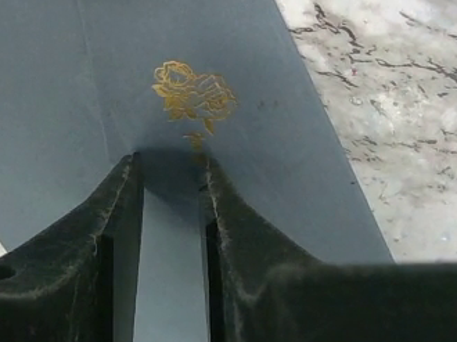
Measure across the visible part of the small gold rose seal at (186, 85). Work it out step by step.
True span ≈ 2.1 cm
Edge pixels: (167, 61), (215, 121)
Span in the image = √((215 − 167)² + (121 − 61)²) = 77 px
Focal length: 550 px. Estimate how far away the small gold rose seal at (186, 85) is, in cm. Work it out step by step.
Distance from the camera = focal length × true span ÷ span in the image = 550 × 2.1 ÷ 77 = 15.0 cm
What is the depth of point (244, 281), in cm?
6.9
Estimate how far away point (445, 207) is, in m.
0.147
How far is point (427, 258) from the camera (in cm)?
15.4
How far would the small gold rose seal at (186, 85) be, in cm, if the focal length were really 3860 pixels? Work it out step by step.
Distance from the camera = focal length × true span ÷ span in the image = 3860 × 2.1 ÷ 77 = 105.3 cm
